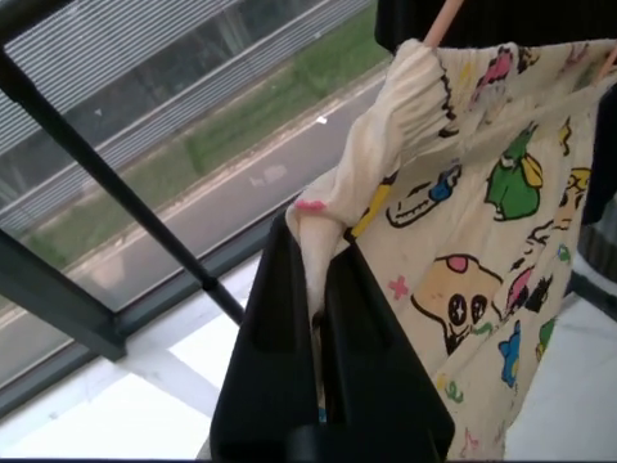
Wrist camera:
Q1. Of the spot at pixel (616, 302) and the spot at pixel (193, 401), which is a longer way from the camera?
A1. The spot at pixel (193, 401) is further away.

Q2. Of the spot at pixel (558, 371) and the spot at pixel (17, 390), which is a longer way from the camera?
A2. The spot at pixel (17, 390) is further away.

Q3. Of the spot at pixel (334, 149) and the spot at pixel (548, 407), which is a longer way from the camera?
A3. The spot at pixel (334, 149) is further away.

Q4. Along the viewing direction, how far away is the spot at pixel (135, 378)?
A4. 1.61 m.

Q5. If you stretched a string from the spot at pixel (17, 390) straight to the spot at pixel (135, 378), how long would it be?
A5. Estimated: 0.55 m.

